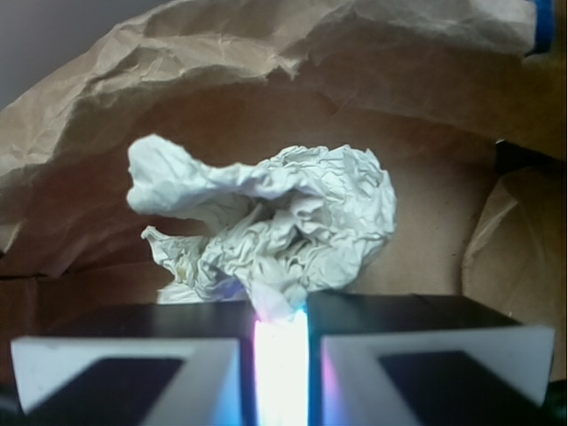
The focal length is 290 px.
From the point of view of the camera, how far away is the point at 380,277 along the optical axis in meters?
0.137

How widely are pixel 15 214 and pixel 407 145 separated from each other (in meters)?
0.151

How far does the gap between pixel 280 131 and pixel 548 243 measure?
0.455ft

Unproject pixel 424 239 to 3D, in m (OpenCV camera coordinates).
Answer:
(0.075, 0.010, 0.139)

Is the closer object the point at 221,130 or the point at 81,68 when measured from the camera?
the point at 81,68

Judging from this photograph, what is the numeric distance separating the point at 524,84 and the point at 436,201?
0.077 metres

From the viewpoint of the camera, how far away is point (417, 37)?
71 mm

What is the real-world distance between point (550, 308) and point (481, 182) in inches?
2.69

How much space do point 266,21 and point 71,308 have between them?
0.535 feet

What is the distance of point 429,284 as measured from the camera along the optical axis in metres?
0.134

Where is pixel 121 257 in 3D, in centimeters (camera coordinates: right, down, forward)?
(-8.0, 2.2, 15.5)

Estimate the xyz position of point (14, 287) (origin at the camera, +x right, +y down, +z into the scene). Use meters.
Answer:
(-0.111, 0.030, 0.117)

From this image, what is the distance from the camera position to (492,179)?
0.458 ft

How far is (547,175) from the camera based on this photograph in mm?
123

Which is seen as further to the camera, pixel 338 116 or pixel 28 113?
pixel 338 116

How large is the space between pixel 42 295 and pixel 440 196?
20.2cm

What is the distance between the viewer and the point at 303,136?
0.136m

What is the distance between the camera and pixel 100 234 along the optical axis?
0.467 feet

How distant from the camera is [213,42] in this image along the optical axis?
7.0 cm

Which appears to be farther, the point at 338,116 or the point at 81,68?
the point at 338,116

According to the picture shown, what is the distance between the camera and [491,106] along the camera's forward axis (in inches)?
3.36
